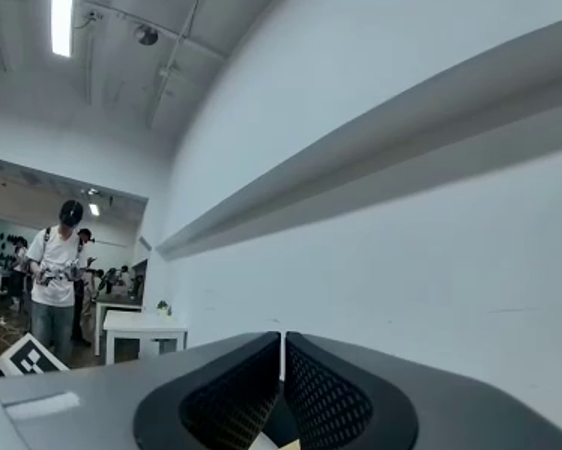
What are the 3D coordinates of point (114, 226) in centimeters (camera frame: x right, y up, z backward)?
(-473.7, -5.2, -568.0)

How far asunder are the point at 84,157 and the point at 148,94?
108.6 cm

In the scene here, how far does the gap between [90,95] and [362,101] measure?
11.040 ft

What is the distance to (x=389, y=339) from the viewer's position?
1.520 ft

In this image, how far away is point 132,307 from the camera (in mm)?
2613

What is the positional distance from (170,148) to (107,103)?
1061mm

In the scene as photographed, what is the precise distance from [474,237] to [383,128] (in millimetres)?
315

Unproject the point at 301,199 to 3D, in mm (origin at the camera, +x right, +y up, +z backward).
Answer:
(74, 94, -823)

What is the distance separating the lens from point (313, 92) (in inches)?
24.30

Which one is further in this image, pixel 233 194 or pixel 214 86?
pixel 214 86

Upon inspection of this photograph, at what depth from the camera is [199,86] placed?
81.36 inches

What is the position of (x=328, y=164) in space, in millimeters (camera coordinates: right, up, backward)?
(145, 185, -674)

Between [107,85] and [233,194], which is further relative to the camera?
[107,85]

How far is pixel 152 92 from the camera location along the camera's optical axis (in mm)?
2308

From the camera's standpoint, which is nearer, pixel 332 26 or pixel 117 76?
pixel 332 26

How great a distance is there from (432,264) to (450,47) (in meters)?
0.441

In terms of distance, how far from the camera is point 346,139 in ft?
1.791

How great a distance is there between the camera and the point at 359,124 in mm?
485

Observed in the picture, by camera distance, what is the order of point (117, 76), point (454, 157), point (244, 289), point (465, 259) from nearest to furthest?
point (465, 259) < point (454, 157) < point (244, 289) < point (117, 76)

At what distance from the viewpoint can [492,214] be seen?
0.347 meters

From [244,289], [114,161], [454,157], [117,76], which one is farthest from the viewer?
[114,161]

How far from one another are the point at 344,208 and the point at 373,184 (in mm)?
111

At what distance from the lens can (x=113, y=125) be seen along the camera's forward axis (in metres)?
2.456
